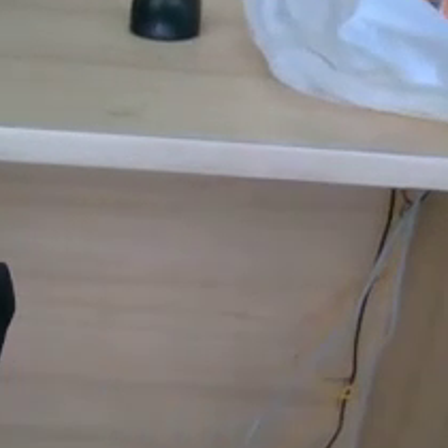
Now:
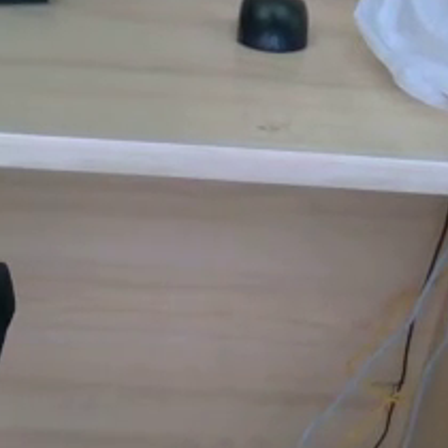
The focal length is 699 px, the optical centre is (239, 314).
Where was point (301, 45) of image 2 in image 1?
[192, 34]
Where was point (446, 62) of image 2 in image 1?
[312, 49]
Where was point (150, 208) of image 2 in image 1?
[91, 200]
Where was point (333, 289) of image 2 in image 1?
[279, 283]
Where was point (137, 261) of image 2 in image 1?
[82, 254]
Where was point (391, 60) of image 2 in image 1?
[269, 48]
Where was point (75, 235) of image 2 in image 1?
[19, 228]
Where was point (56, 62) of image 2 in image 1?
out of view
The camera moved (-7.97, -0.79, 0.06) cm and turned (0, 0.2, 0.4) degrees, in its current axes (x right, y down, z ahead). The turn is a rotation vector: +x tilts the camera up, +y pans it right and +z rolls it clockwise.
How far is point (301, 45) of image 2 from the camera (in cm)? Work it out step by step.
In image 1: (192, 34)
Lens distortion: small
With the camera's turn undone = (192, 34) rotated by (0, -0.2, -0.4) degrees = (188, 34)
Parallax in x = 188 - 301 = -113 px
Pixels from centre = 188 - 239 = -51 px
Depth = (focal length * move right - pixels from centre * move ahead) / parallax = (699 * (-7.97) - (-51) * 0.06) / (-113) = (-5571.03 - (-3.06)) / (-113) = -5567.97 / (-113) = 49.3 cm
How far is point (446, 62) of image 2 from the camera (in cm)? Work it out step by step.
In image 1: (312, 49)
Lens distortion: small
With the camera's turn undone = (312, 49) rotated by (0, -0.2, -0.4) degrees = (308, 49)
Parallax in x = 308 - 446 = -138 px
Pixels from centre = 308 - 239 = 69 px
Depth = (focal length * move right - pixels from centre * move ahead) / parallax = (699 * (-7.97) - 69 * 0.06) / (-138) = (-5571.03 - 4.14) / (-138) = -5575.17 / (-138) = 40.4 cm
